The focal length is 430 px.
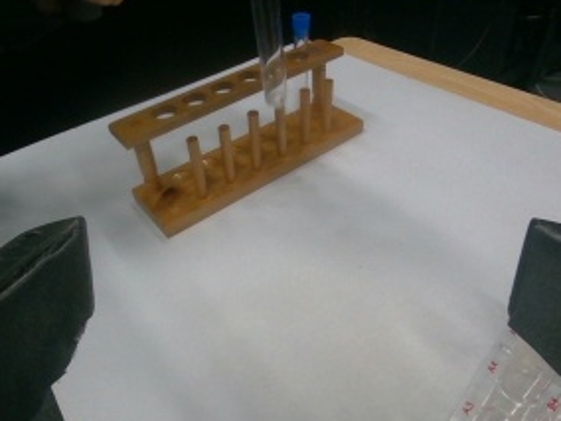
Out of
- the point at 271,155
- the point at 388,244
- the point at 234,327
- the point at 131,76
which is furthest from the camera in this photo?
the point at 131,76

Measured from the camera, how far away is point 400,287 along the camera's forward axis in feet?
1.026

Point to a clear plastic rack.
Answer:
(520, 408)

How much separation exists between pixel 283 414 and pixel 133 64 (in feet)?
3.703

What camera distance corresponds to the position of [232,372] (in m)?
0.268

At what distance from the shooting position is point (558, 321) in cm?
7.8

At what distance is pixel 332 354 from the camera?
0.275 meters

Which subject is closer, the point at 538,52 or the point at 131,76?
the point at 131,76

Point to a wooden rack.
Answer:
[243, 145]

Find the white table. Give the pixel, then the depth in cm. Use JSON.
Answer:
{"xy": [392, 218], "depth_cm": 36.6}

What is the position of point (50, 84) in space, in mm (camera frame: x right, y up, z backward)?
(-612, 337, -1103)

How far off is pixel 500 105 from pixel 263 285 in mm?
394

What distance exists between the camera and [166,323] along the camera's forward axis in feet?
0.975

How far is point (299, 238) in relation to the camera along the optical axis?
0.354 metres

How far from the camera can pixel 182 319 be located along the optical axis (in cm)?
29.9

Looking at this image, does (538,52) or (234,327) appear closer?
(234,327)

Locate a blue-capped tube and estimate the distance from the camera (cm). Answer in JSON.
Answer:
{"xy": [299, 34], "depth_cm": 40.7}

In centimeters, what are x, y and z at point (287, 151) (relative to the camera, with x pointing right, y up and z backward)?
(0.6, 5.8, -42.3)

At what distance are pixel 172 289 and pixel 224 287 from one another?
0.039 m

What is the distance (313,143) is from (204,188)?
4.87 inches

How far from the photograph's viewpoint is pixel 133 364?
0.275 m

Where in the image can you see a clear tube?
[267, 40]
